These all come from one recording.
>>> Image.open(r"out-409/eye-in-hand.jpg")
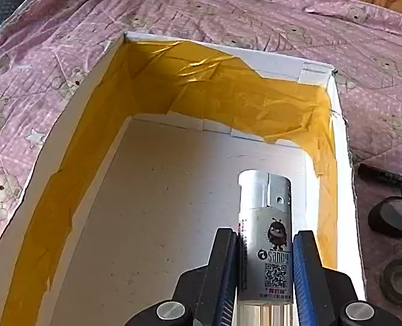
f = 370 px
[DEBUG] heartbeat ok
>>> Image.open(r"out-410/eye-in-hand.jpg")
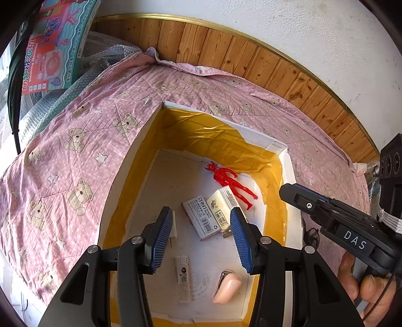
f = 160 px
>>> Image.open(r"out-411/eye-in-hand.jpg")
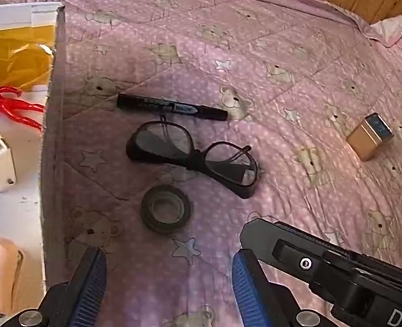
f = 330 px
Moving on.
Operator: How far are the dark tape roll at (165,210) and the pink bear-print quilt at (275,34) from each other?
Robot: The distance is about 17 inches.
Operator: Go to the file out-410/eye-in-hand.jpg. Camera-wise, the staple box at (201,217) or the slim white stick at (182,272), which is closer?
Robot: the slim white stick
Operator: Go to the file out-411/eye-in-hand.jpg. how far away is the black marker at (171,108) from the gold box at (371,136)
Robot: ~11 inches
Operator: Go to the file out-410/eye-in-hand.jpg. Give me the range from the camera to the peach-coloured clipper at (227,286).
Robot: The camera is 7 inches from the peach-coloured clipper at (227,286).
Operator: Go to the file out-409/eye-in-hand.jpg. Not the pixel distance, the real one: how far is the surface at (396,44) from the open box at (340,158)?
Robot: About 20 inches, straight-line.
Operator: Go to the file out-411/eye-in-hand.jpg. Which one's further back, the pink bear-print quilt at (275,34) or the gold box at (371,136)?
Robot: The farther one is the pink bear-print quilt.
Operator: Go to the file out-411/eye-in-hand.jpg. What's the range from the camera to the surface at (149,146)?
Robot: Its depth is about 13 inches.
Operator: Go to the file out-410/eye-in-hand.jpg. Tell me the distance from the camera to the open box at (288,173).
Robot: Around 8 inches.
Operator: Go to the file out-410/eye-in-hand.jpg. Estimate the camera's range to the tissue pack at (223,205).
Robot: Looks like 9 inches.
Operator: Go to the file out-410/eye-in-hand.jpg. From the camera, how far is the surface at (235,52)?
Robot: It's 17 inches away.
